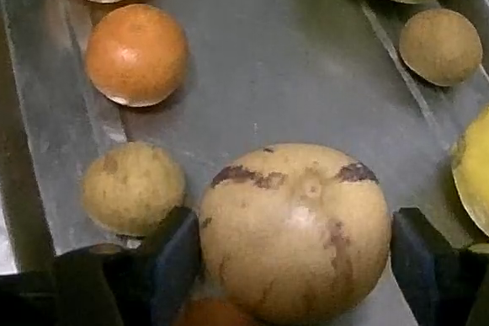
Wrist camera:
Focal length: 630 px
If one person said the round tan fruit near column 292, row 222 is left of the orange fruit near column 138, row 44 and another said the orange fruit near column 138, row 44 is left of the round tan fruit near column 292, row 222, which claim would be wrong, the second claim or the first claim?
[A] the second claim [B] the first claim
[B] the first claim
Suppose a depth sensor read the tan speckled fruit near column 438, row 44 as exactly as far away as the round tan fruit near column 292, row 222, and the reading for the round tan fruit near column 292, row 222 was accurate. Was the reading for the tan speckled fruit near column 438, row 44 too low or too high?
[A] too high [B] too low
[B] too low
If the image were rotated 90 degrees clockwise, would the orange fruit near column 138, row 44 be above or below the round tan fruit near column 292, row 222?
[A] below [B] above
[B] above
